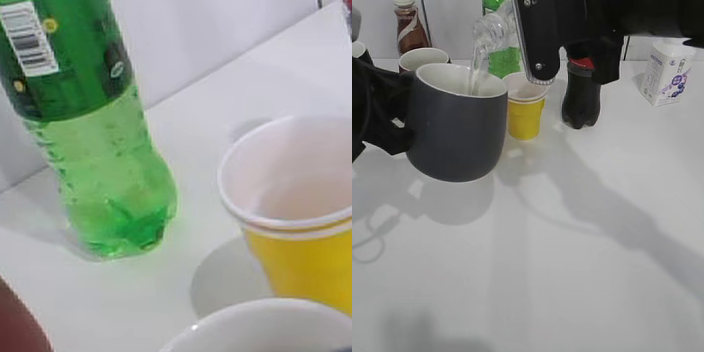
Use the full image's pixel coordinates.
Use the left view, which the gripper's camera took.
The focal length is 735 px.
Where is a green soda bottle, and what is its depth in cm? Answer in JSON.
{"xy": [65, 86], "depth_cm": 33.0}
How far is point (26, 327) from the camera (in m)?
0.31
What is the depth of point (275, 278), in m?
0.30
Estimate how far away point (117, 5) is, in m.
0.47
